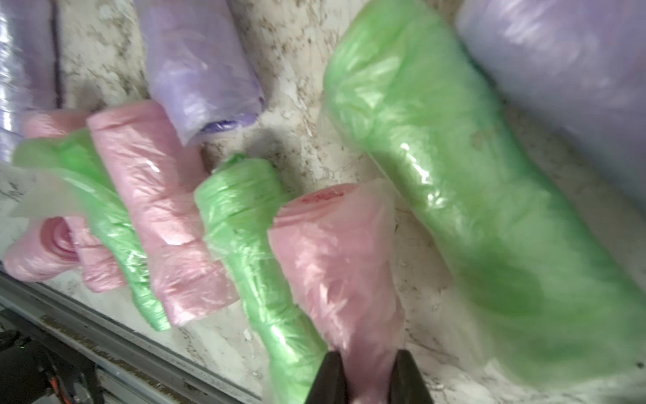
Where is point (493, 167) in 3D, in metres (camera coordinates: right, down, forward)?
(0.044, -0.008, 0.069)

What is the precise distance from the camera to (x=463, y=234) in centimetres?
7.5

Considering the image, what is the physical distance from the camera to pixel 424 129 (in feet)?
0.24

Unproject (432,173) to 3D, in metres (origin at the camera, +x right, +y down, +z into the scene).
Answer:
(0.030, -0.007, 0.075)

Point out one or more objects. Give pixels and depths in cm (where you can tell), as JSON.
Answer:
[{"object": "pink roll", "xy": [338, 260]}, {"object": "green roll", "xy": [483, 197], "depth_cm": 7.0}]

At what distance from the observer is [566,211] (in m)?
0.07

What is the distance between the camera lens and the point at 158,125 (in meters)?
0.14

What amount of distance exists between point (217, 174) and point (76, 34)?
0.15 metres

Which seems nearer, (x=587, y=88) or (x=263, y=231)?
(x=587, y=88)

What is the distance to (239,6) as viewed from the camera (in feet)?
0.43

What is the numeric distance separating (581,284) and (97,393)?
436 mm

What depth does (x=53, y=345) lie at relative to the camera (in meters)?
0.35

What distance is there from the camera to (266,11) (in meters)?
0.13

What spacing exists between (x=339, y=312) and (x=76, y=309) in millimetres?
419

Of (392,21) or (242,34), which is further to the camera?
(242,34)

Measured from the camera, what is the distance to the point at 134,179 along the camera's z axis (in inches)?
5.71

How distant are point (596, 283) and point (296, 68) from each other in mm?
122

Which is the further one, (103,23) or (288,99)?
(103,23)
